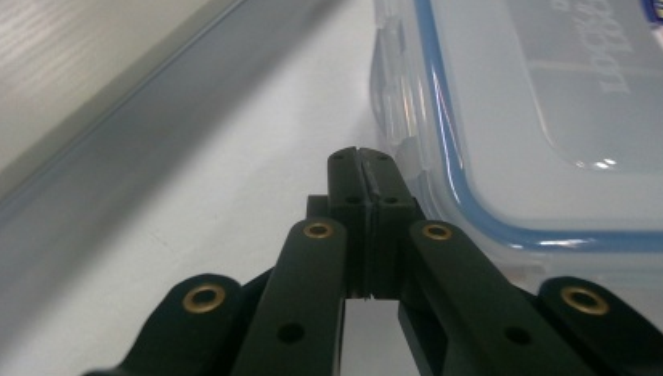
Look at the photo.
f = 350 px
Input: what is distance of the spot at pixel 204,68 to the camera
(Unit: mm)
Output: 163mm
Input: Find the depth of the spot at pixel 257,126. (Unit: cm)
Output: 15.3cm
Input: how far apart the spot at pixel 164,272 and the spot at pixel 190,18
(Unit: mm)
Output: 111mm
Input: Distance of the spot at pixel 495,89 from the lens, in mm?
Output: 174mm
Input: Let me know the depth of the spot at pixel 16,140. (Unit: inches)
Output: 4.8in
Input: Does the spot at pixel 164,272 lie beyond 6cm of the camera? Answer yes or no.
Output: yes
